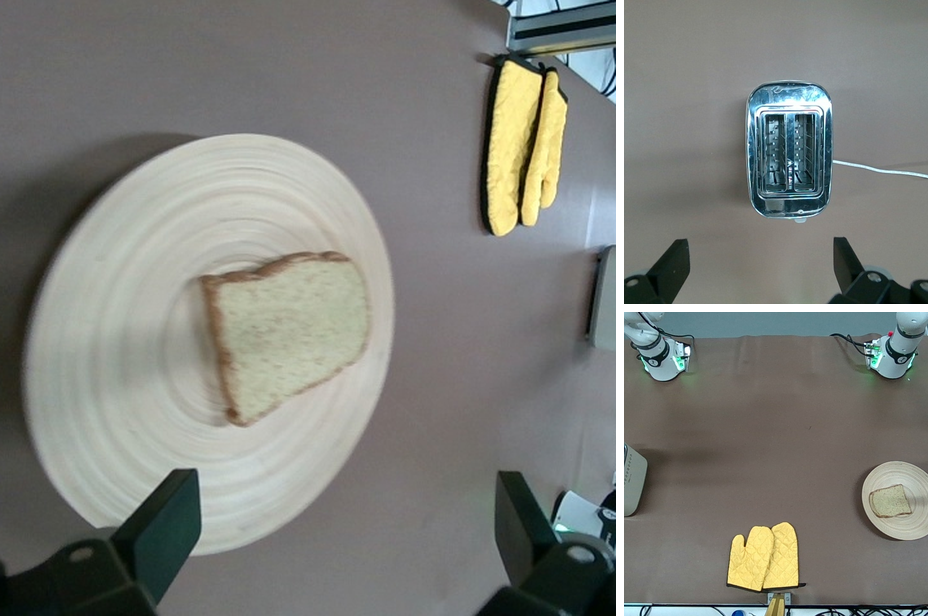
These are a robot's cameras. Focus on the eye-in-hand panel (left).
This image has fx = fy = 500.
Report fingertip-to-toast at (286, 335) range. [centimeters] Tell me briefly. Distance from the fingertips to the toast at (286, 335): 25.3 centimetres.
